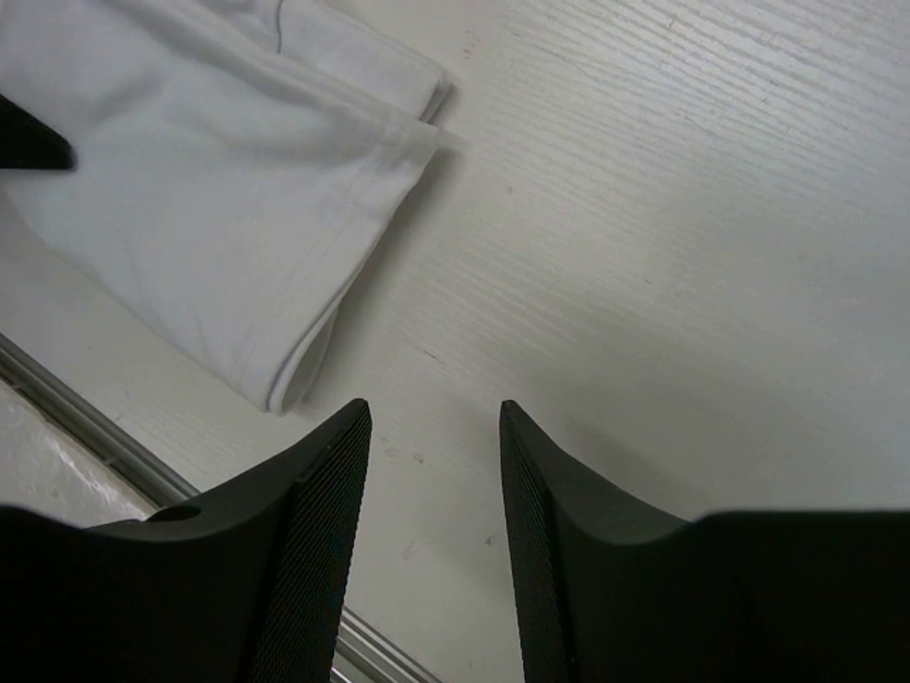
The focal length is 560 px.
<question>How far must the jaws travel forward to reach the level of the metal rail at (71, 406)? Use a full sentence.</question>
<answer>The forward offset of the metal rail at (71, 406) from the gripper's fingertips along the gripper's axis is 117 millimetres.</answer>
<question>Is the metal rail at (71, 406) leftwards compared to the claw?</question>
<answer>yes</answer>
